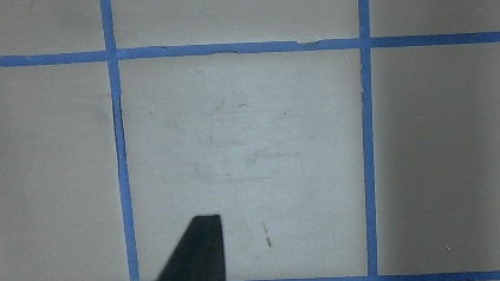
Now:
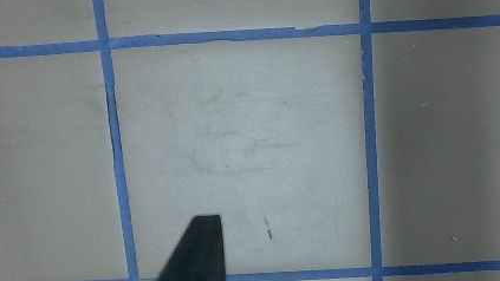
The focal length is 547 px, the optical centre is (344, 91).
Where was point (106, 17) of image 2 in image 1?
[114, 28]
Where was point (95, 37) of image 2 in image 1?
[103, 47]
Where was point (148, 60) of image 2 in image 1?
[153, 71]
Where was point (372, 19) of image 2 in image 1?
[372, 34]
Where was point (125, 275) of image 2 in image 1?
[126, 279]
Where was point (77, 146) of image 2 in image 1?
[82, 154]
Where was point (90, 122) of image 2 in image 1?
[96, 130]
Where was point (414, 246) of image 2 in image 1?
[409, 255]
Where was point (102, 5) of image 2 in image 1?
[110, 17]
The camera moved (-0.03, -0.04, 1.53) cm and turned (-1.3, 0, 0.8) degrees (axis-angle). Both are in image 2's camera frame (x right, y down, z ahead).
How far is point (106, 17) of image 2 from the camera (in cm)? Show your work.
In image 1: (114, 28)
Lens distortion: small
Without the rotation = (114, 28) rotated by (1.3, 0, -0.8) degrees = (112, 19)
Parallax in x = 112 - 106 = 6 px, too small to triangulate
Depth ≈ 49.4 cm
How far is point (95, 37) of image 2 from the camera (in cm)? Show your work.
In image 1: (103, 47)
Lens distortion: small
Without the rotation = (103, 47) rotated by (1.3, 0, -0.8) degrees = (102, 38)
Parallax in x = 102 - 95 = 7 px, too small to triangulate
Depth ≈ 49.6 cm
